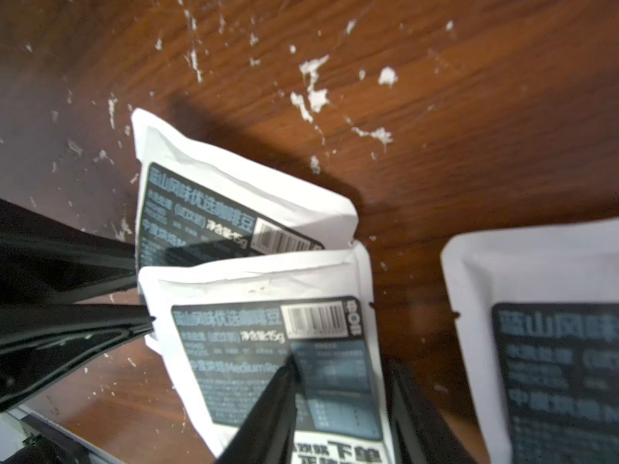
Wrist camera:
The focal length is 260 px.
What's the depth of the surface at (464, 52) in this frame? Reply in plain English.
The estimated depth of the surface at (464, 52) from the camera is 7.1 centimetres.
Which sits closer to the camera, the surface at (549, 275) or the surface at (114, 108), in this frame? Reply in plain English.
Measured from the camera, the closer of the surface at (549, 275) and the surface at (114, 108) is the surface at (549, 275).
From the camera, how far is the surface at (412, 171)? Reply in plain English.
From the look of it, the surface at (412, 171) is 8.3 centimetres from the camera.
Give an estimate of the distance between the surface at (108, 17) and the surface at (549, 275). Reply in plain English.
From the surface at (108, 17) to the surface at (549, 275) it is 22.5 centimetres.
